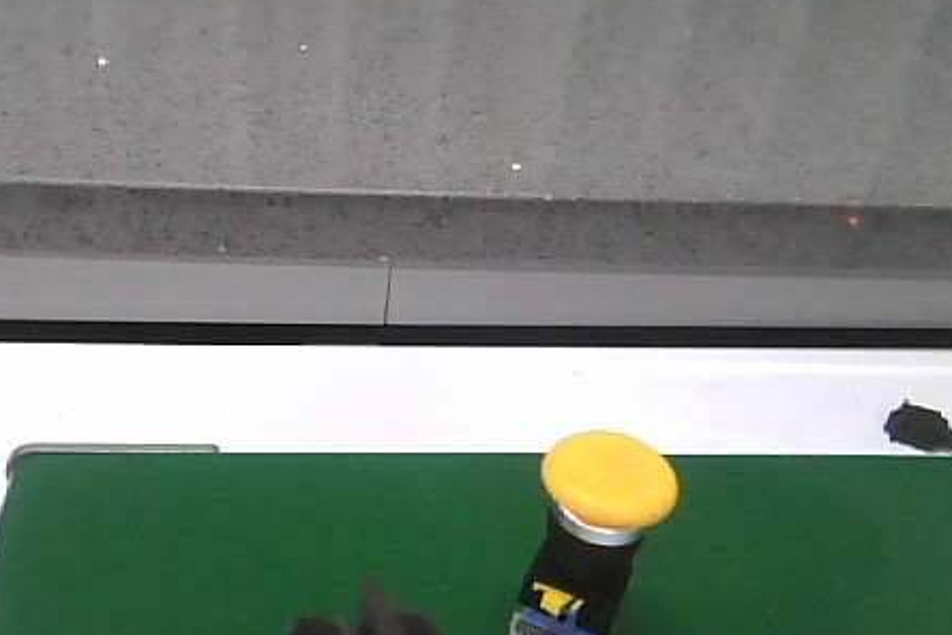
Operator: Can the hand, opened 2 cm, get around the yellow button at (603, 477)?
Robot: no
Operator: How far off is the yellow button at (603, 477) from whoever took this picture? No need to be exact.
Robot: 31 cm
